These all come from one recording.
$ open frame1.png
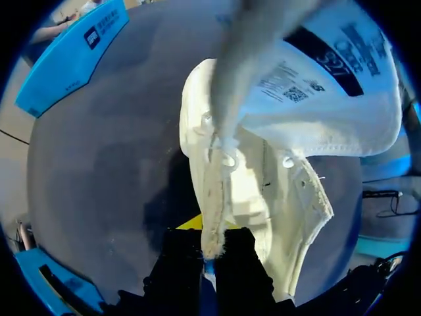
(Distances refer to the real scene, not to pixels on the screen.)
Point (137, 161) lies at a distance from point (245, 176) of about 135 mm.
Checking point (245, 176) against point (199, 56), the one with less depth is point (245, 176).
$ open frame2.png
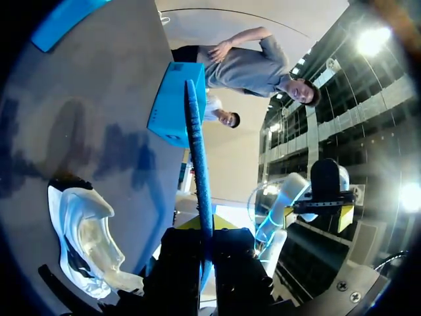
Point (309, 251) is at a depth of 2663 mm.
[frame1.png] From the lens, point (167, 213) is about 153 mm away.
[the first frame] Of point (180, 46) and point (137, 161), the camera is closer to point (137, 161).
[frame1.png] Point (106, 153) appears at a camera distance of 158 mm.
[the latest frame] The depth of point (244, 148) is 2653 mm.
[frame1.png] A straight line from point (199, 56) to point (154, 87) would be 104 mm long.
